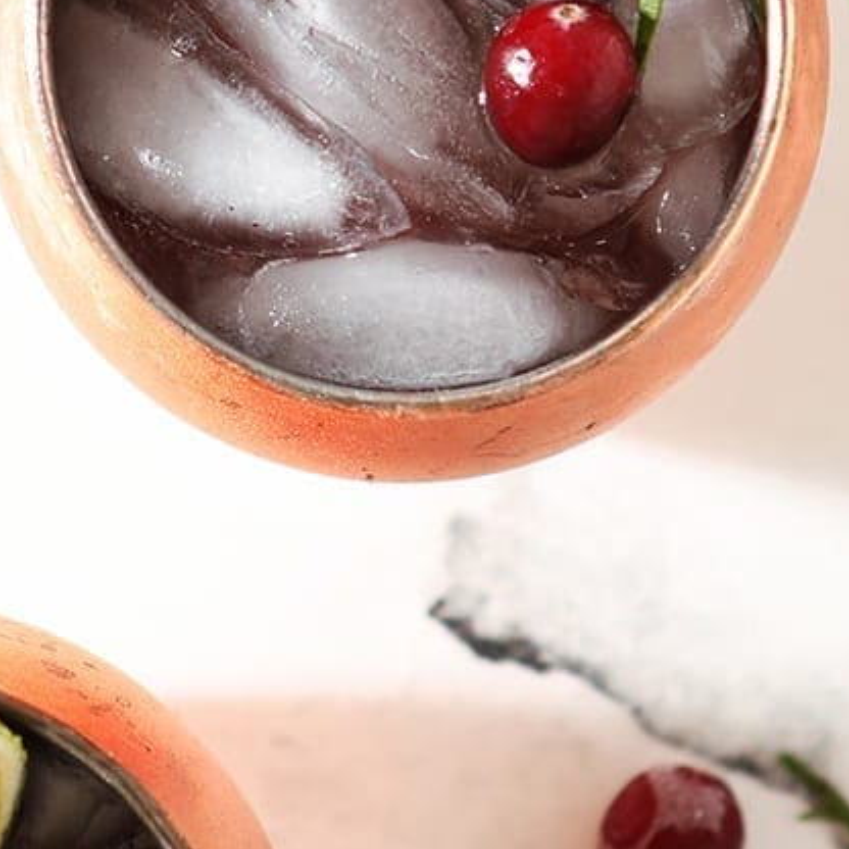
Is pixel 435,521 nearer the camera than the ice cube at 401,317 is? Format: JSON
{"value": false}
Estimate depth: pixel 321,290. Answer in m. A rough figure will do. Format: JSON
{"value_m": 0.48}
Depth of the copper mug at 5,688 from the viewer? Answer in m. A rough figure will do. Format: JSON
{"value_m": 0.47}
